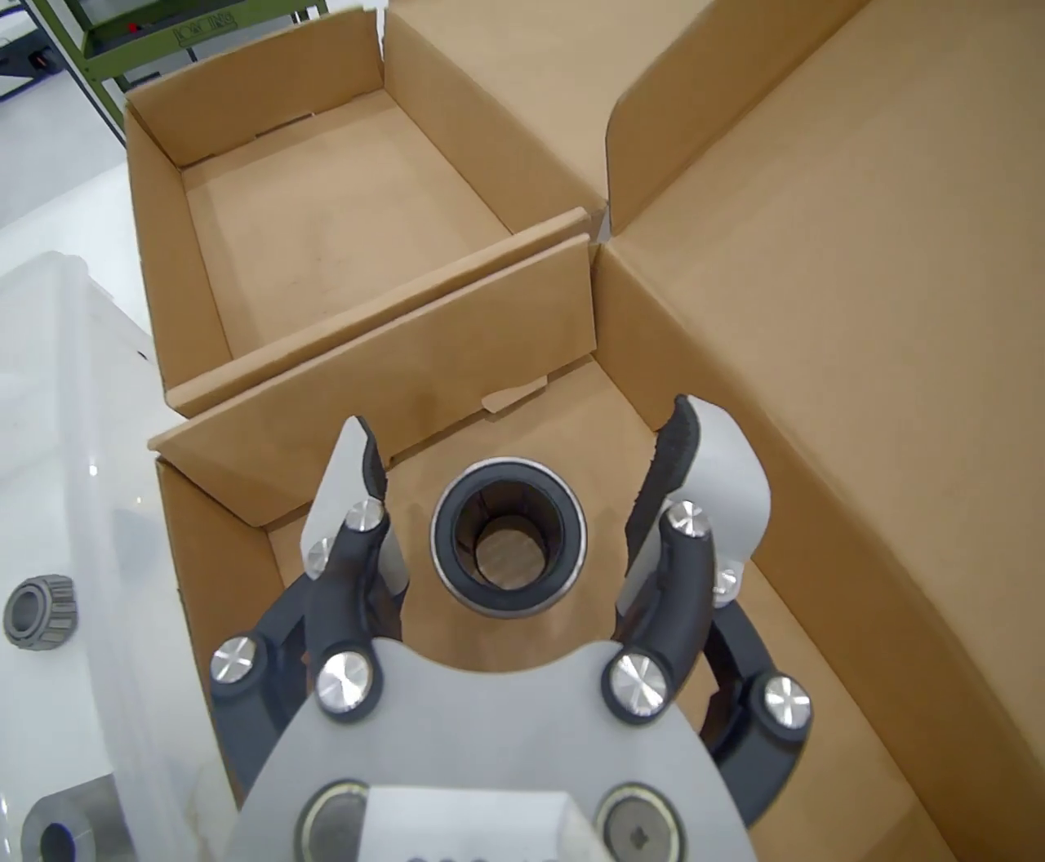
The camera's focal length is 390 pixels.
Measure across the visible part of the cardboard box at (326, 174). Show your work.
Real size ≈ 21.9 cm
Edges: (142, 262), (487, 99)
Size in pixels = √((487 − 142)² + (262 − 99)²) = 382 px
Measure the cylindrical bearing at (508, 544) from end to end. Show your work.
Real size ≈ 4.8 cm
Edges: (508, 458), (508, 617)
Size in pixels = 617 − 458 = 159 px
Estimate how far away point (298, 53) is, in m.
0.30
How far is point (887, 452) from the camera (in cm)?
11.3
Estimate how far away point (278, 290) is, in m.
0.26
